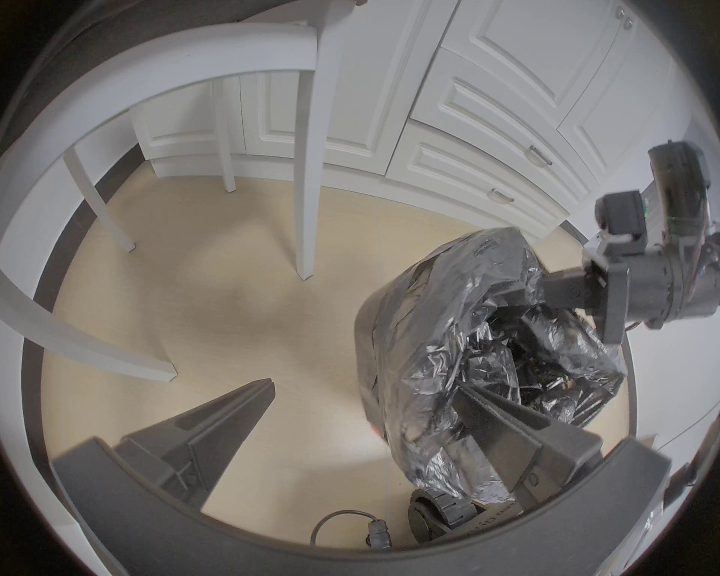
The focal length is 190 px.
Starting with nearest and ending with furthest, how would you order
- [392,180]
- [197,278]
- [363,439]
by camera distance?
[363,439] < [197,278] < [392,180]

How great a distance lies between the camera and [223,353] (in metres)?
0.294

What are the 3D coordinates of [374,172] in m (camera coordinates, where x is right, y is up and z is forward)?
(0.042, 0.335, 0.505)

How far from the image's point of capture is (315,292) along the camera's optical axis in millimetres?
394

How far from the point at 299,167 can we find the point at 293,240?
26.3 cm

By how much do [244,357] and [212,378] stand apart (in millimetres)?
71

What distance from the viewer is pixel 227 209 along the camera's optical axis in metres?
0.436

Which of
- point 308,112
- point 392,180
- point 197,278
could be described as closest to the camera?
point 308,112

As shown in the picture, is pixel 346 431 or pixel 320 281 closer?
pixel 346 431

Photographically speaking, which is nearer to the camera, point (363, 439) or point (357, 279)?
point (363, 439)

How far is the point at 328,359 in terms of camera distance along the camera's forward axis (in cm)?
34.0

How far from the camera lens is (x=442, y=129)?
368mm

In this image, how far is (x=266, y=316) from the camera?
1.132 ft

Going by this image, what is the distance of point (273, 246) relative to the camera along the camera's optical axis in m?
0.418

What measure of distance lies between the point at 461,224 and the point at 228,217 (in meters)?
0.750

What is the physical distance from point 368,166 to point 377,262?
27.9 centimetres

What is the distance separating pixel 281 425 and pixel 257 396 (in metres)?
0.273

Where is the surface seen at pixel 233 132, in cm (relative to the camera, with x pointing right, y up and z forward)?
(-33.2, 41.0, 36.4)

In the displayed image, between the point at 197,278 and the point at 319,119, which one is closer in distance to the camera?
the point at 319,119

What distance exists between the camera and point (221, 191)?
1.511ft

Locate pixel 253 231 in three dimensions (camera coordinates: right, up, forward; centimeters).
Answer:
(-25.6, 13.9, 42.3)

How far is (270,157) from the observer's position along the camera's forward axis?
45.3cm

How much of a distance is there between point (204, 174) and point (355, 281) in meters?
0.614
